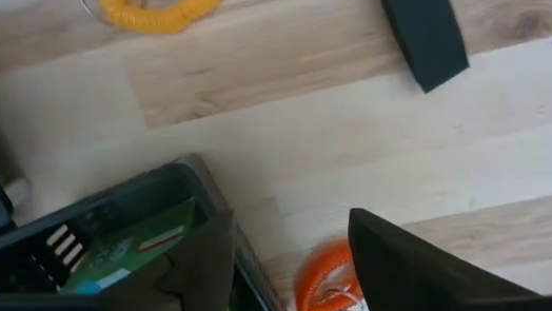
does the spot at 238,215 sit further than 10 centimeters away from the lens
Yes.
I'm trying to tell which is farther from the camera, the black clip near 422,23 or the spot at 222,98.
The spot at 222,98.
Along the viewing direction, how far away is the spot at 172,41? I need it in centimeters.
15.5 centimeters.
What's the as-the-crow-flies distance from the spot at 238,215 to the black clip near 422,23? I need it in centimeters.
13.0 centimeters.
How far is the spot at 415,95 from where the picture was taken? I need it in centimeters.
16.9 centimeters.
Looking at this photo, is the spot at 336,274 or the spot at 450,41 farther from where the picture was taken?
The spot at 336,274.
Camera distance of the spot at 517,288? I need it in centimeters.
6.2 centimeters.
